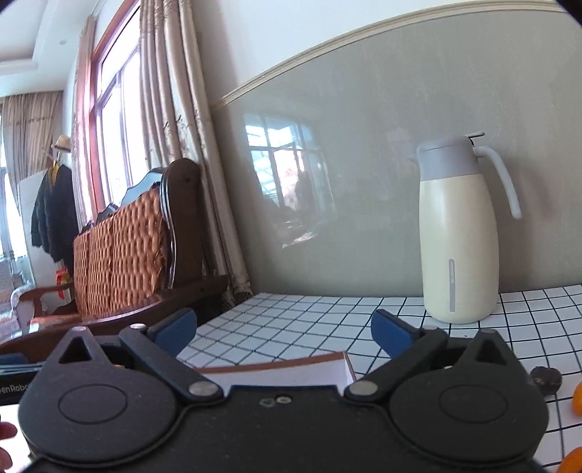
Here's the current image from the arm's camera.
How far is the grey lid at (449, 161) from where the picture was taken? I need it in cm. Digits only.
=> 30.9
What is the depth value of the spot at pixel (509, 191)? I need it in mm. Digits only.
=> 273
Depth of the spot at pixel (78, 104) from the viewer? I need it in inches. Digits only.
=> 57.8
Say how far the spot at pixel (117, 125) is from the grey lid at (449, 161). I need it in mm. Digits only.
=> 1883
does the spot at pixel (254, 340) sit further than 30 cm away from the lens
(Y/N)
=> Y.
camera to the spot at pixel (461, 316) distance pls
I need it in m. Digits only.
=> 0.327
